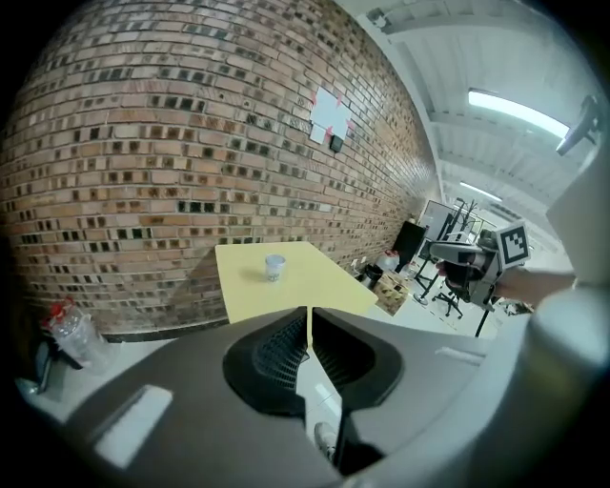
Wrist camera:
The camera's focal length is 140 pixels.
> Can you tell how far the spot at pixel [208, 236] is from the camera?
Somewhere near 62.8 centimeters.
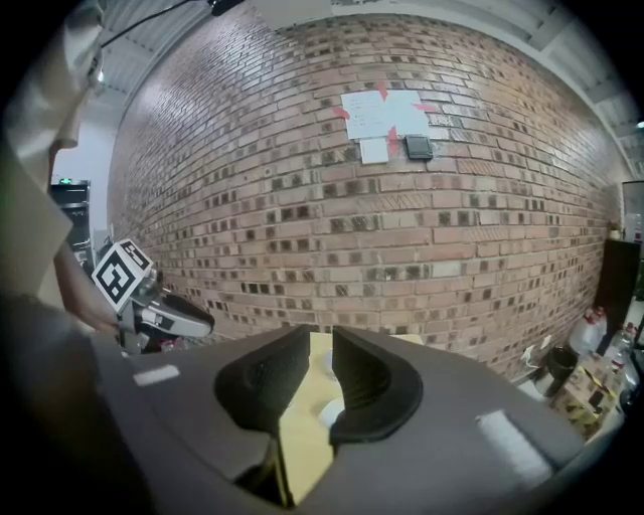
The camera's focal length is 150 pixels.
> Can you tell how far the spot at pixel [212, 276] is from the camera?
Somewhere near 70.6 centimeters.
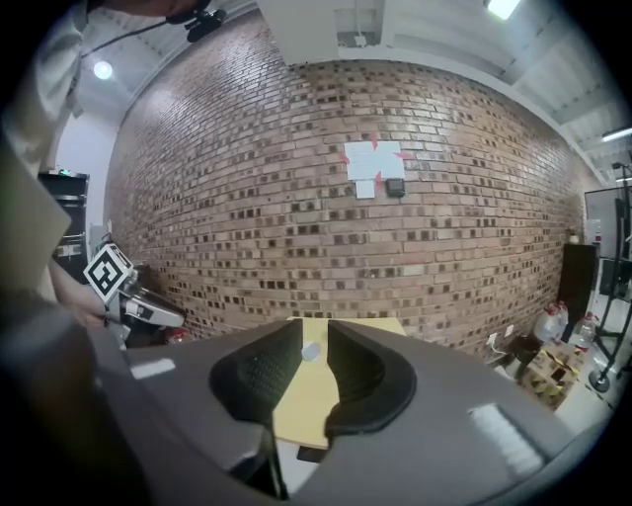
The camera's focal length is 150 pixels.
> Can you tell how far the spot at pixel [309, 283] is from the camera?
Somewhere near 79.4 centimeters.
